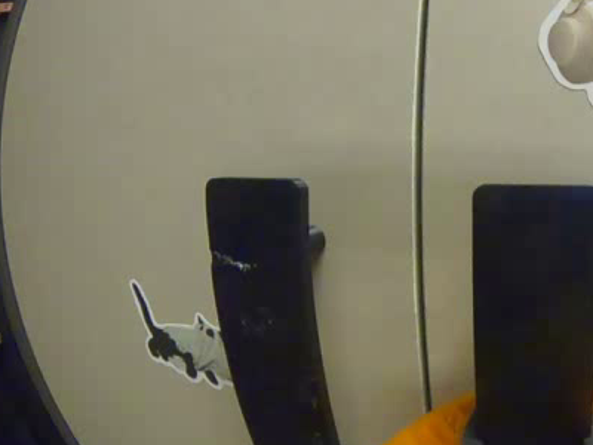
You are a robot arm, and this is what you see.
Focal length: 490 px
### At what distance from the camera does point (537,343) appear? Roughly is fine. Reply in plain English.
Point (537,343) appears at a camera distance of 9 cm.

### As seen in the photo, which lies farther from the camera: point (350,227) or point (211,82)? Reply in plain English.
Given point (350,227) and point (211,82), the farther one from the lens is point (211,82).

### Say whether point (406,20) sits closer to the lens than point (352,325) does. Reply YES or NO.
YES

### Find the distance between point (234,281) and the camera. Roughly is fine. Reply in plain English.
The distance between the lens and point (234,281) is 13 cm.

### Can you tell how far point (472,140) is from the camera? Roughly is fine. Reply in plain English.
The camera sees point (472,140) at a depth of 13 cm.

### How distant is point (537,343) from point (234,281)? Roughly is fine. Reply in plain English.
Measured in 3D, the distance from point (234,281) to point (537,343) is 8 cm.

